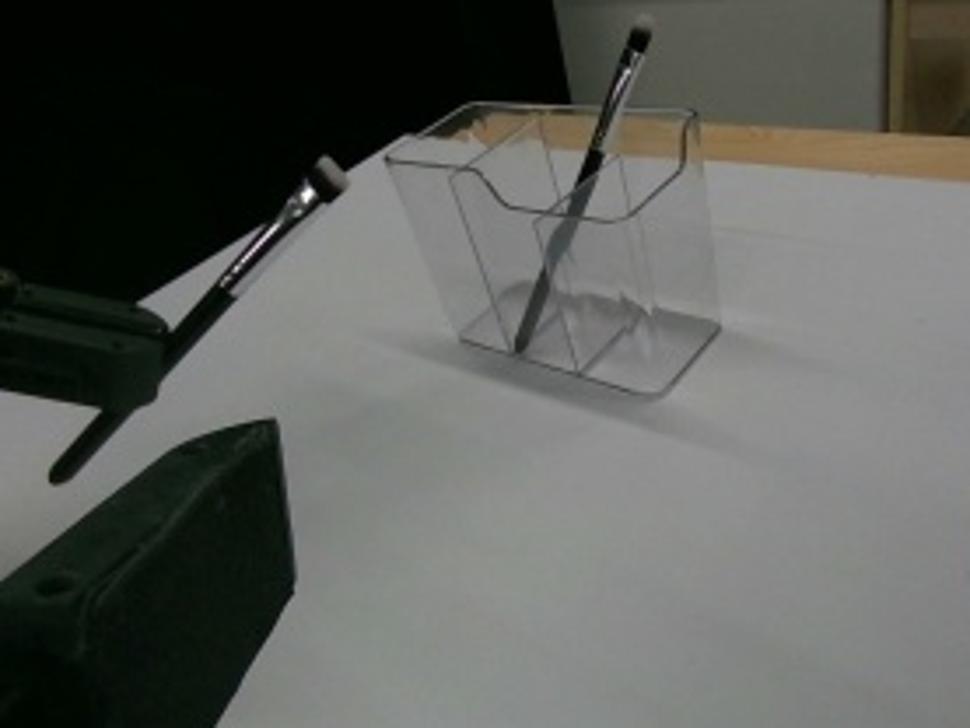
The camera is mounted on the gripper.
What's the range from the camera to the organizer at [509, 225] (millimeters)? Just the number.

303

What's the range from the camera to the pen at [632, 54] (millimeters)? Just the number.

294

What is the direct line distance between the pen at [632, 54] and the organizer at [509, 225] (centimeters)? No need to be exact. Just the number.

8

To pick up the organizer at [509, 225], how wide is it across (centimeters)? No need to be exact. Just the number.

13

